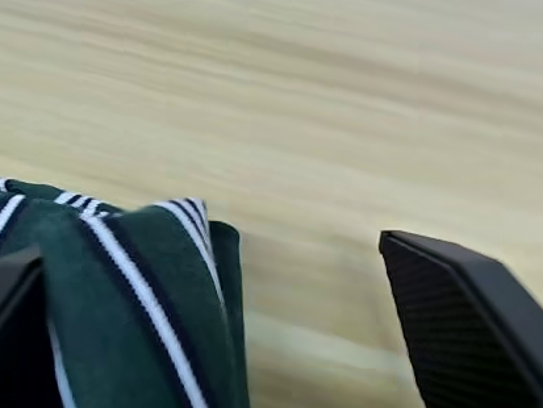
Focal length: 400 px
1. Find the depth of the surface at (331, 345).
Approximately 10.4 cm.
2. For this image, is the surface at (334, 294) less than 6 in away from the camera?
Yes.
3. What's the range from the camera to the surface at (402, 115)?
Approximately 15.4 cm.
